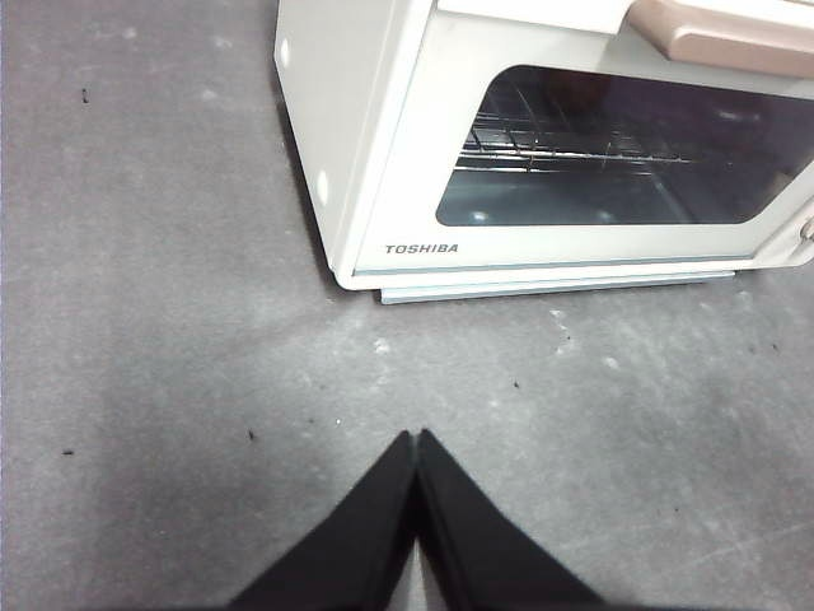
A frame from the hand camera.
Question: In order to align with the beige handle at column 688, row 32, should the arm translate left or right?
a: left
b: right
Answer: b

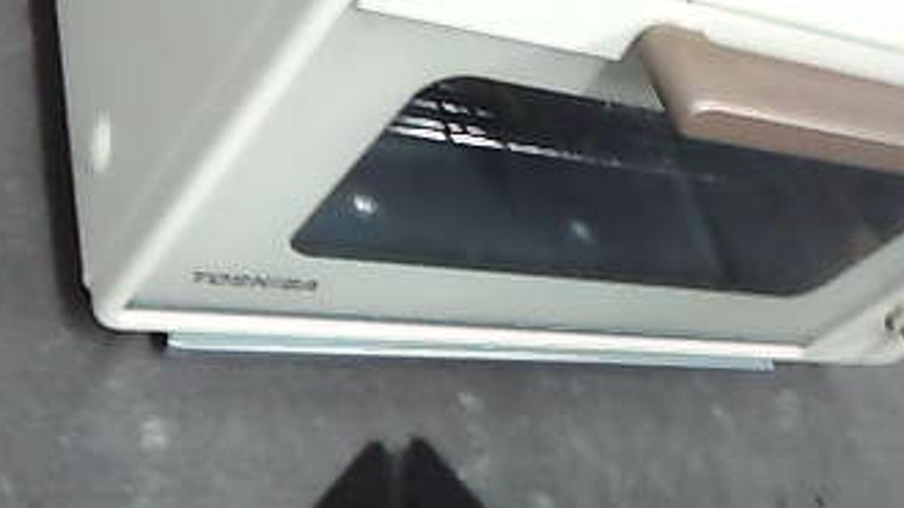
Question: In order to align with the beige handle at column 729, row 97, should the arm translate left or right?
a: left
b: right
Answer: b

